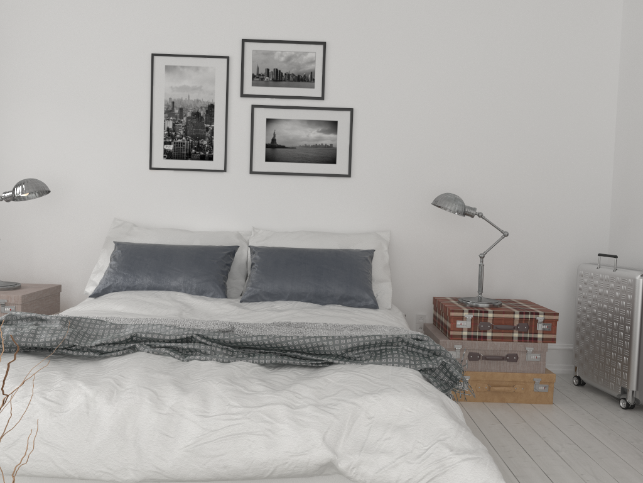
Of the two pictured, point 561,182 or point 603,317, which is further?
point 561,182

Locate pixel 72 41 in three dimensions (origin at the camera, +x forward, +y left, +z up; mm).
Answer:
(3915, 1751, 1402)

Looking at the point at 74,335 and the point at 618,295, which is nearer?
the point at 74,335

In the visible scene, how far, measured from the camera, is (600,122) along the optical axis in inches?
156

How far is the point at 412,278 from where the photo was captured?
401 cm

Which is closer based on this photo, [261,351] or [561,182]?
[261,351]

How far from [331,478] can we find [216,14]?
3.28 m

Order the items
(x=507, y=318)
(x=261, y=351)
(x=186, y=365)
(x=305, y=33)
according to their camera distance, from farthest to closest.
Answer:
1. (x=305, y=33)
2. (x=507, y=318)
3. (x=261, y=351)
4. (x=186, y=365)

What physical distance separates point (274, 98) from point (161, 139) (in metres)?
0.85

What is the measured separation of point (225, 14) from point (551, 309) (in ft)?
10.3

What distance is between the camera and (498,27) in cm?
393

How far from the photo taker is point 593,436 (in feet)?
9.40

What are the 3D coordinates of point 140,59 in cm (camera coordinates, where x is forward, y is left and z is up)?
(392, 128, 128)

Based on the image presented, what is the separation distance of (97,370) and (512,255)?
3004 mm

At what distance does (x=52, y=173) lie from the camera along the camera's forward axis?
3962mm

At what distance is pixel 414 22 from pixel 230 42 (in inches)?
51.3

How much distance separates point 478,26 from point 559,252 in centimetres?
171

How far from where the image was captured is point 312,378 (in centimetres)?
192

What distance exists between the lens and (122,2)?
3.90 meters

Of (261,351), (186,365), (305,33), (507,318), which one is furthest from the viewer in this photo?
(305,33)

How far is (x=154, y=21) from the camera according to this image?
391 cm

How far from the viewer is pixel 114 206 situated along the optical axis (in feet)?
13.0

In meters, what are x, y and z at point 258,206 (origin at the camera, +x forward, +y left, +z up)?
(3.98, 0.45, 0.25)
